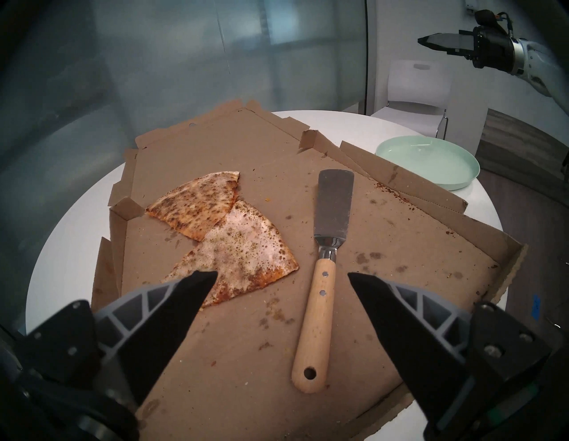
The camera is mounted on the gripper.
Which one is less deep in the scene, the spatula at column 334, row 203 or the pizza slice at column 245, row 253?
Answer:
the pizza slice
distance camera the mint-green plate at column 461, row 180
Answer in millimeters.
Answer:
around 328 millimetres
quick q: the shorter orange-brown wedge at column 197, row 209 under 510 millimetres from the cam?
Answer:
yes
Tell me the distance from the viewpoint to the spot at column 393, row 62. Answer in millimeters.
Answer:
around 1429 millimetres
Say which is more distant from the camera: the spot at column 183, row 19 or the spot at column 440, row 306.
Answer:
the spot at column 183, row 19
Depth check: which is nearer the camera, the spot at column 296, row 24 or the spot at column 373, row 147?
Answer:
the spot at column 373, row 147
